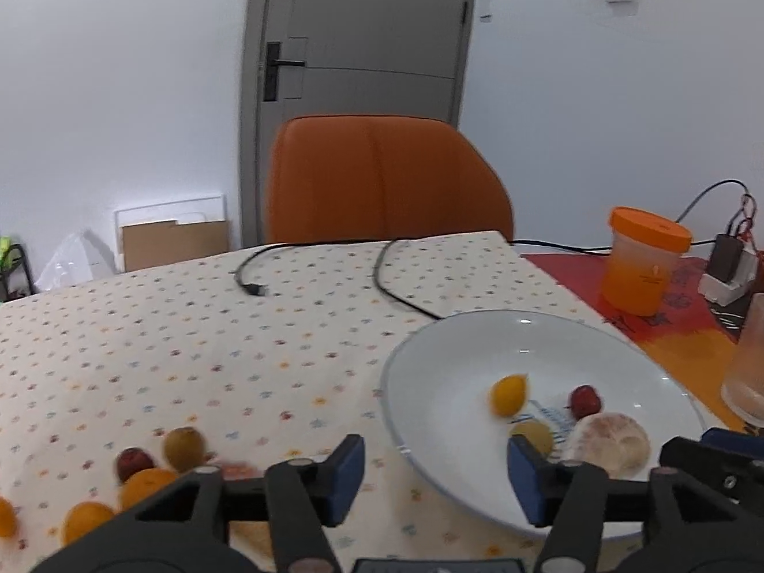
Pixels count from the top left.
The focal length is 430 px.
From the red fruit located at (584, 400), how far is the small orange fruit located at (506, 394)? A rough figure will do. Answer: That's roughly 5 centimeters.
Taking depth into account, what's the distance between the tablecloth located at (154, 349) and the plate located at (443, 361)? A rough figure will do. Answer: They're about 24 centimeters apart.
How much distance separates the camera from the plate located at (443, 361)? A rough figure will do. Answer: 29 centimeters, roughly.
